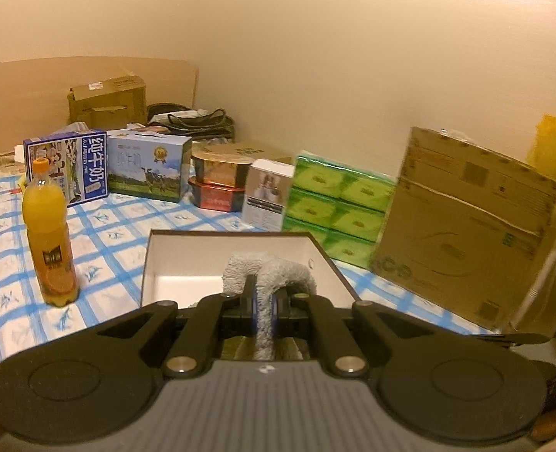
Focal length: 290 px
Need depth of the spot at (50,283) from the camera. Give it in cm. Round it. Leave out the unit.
39
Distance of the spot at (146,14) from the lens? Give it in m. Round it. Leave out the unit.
1.27
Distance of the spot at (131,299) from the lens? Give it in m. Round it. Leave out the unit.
0.50
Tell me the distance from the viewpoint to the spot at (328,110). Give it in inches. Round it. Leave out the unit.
50
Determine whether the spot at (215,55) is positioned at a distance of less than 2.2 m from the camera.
Yep.
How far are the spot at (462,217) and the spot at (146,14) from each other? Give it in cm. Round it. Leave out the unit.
190
